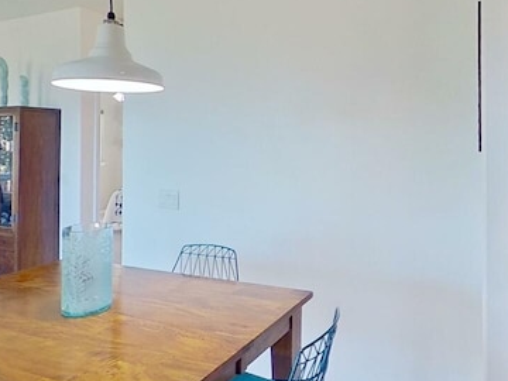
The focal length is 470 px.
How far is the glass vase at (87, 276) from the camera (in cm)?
161.7
